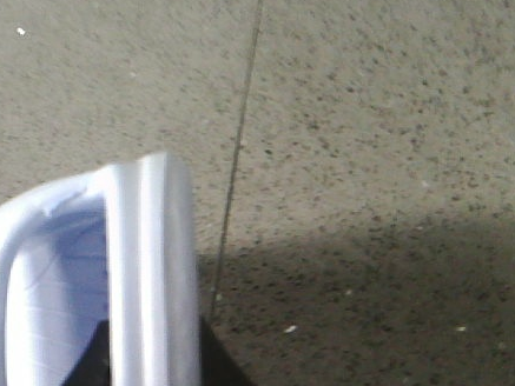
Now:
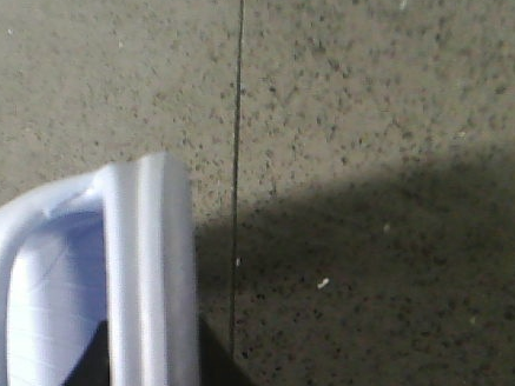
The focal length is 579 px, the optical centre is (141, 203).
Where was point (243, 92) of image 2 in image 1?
[242, 147]
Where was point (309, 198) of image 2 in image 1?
[288, 254]
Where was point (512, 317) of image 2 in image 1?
[437, 384]
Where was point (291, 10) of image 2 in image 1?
[294, 83]
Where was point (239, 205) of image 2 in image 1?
[226, 248]
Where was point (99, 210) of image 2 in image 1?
moved
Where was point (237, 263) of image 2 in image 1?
[218, 298]
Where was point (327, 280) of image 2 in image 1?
[293, 327]
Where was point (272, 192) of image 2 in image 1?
[257, 242]
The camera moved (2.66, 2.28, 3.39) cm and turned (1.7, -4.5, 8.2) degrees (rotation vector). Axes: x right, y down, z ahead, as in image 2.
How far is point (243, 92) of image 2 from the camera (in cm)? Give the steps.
Match in image 1: (242, 147)
Lens distortion: small
Corrected for the turn = (242, 147) rotated by (-1.7, 4.5, -8.2) degrees = (281, 146)
Parallax in y = 146 - 92 = 54 px
Pixels from centre = 146 - 203 = -57 px
Depth = (focal length * move down - pixels from centre * move ahead) / parallax = (579 * 2.28 - (-57) * 3.39) / 54 = (1320.12 - (-193.23)) / 54 = 1513.35 / 54 = 28.0 cm
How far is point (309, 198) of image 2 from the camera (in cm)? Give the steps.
Match in image 1: (288, 254)
Lens distortion: small
Corrected for the turn = (288, 254) rotated by (-1.7, 4.5, -8.2) degrees = (345, 247)
Parallax in y = 247 - 198 = 49 px
Pixels from centre = 247 - 203 = 44 px
Depth = (focal length * move down - pixels from centre * move ahead) / parallax = (579 * 2.28 - 44 * 3.39) / 49 = (1320.12 - 149.16) / 49 = 1170.96 / 49 = 23.9 cm
